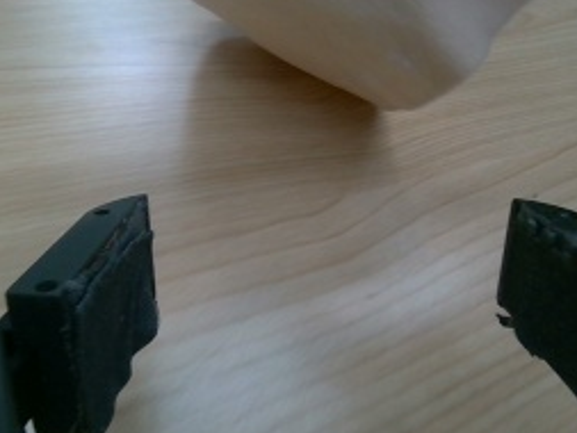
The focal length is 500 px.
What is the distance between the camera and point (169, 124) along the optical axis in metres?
0.17

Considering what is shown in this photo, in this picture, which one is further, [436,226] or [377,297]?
[436,226]

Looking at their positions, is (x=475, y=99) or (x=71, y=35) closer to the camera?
(x=71, y=35)

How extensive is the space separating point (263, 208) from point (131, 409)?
0.07m

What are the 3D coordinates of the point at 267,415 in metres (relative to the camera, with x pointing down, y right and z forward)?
(0.047, -0.005, 0.116)

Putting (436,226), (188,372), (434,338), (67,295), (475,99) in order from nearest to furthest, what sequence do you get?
(67,295) → (188,372) → (434,338) → (436,226) → (475,99)

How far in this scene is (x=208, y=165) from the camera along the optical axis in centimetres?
16.2

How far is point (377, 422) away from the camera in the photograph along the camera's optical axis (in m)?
0.12

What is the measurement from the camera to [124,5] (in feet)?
0.68

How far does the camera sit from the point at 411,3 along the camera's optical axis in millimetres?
144

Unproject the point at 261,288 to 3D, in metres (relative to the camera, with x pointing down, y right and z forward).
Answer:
(0.020, -0.008, 0.138)

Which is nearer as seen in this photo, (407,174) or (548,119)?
(407,174)

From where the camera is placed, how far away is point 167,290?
5.15 inches

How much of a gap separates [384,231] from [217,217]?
0.05 m

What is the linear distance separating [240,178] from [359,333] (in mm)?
62

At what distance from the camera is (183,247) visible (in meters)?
0.14

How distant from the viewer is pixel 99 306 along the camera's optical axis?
7.1 centimetres

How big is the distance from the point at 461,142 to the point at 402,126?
0.03 meters

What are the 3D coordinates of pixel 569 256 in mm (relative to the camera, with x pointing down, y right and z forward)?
(6, 45, 80)

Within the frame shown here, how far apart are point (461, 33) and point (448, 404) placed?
107 mm

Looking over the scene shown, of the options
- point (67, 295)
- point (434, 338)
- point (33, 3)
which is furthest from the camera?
point (33, 3)

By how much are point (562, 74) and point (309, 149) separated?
0.17 metres

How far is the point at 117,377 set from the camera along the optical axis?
0.08m
